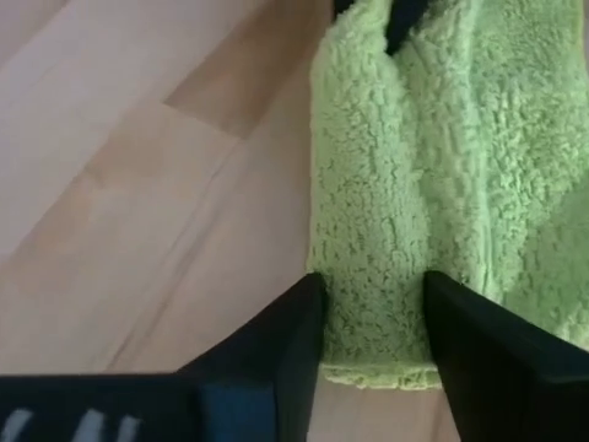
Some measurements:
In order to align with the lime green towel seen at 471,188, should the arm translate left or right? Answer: The answer is right.
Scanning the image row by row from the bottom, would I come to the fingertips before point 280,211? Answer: Yes.
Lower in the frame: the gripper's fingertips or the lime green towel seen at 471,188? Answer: In the frame, the gripper's fingertips appear lower than the lime green towel seen at 471,188.
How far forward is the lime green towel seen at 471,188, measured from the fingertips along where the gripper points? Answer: About 9 millimetres along the axis.
